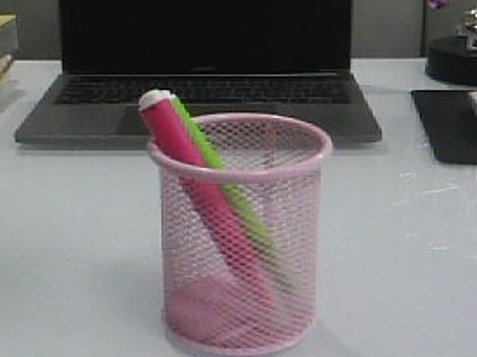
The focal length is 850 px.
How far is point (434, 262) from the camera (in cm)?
51.6
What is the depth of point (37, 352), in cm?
43.1
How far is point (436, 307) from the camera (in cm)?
47.0
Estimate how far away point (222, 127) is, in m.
0.456
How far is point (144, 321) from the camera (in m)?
0.459
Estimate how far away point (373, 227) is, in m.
0.564
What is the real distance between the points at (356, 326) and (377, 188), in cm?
20.3
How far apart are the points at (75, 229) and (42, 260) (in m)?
0.048
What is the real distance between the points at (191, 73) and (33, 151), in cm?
24.2
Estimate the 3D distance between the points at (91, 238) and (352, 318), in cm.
18.7
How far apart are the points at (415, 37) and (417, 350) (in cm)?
78.9
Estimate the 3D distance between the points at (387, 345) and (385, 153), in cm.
29.4
